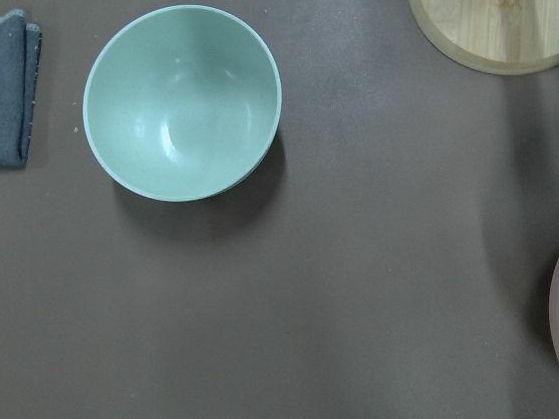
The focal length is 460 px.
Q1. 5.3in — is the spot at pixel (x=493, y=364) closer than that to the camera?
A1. No

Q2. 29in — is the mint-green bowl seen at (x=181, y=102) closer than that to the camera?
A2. Yes

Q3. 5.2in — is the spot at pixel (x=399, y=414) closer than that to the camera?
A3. No

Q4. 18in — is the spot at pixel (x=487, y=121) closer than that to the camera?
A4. Yes

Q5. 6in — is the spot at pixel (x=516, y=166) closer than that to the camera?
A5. No

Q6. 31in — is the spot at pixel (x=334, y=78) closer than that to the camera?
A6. Yes

